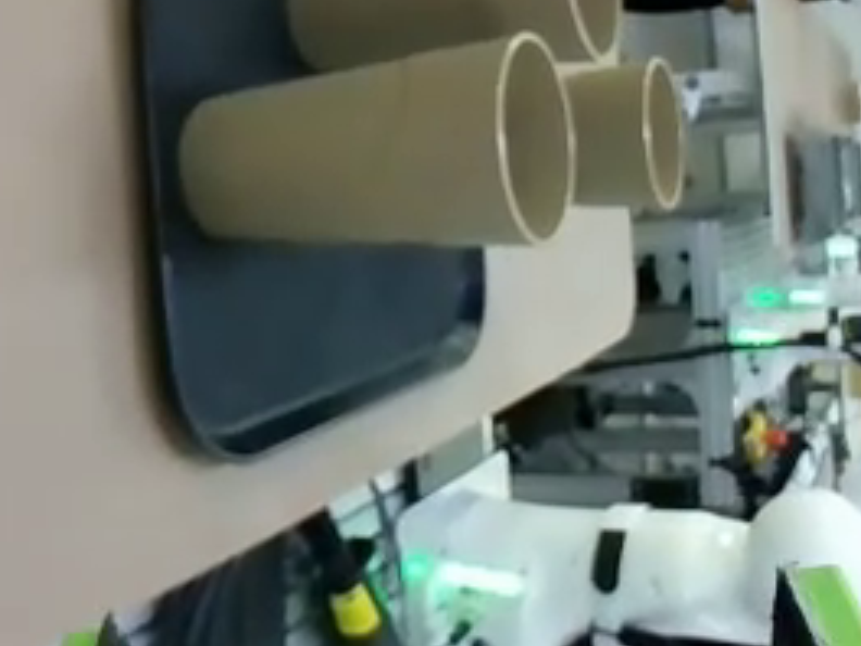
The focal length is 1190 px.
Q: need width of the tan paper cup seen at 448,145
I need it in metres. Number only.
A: 0.072
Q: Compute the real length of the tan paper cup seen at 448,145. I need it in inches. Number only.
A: 6.8
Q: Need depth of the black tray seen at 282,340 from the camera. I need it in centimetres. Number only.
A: 58.9
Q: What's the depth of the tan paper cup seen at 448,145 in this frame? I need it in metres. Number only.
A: 0.450
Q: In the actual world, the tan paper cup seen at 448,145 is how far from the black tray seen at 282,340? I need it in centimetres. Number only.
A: 18.4
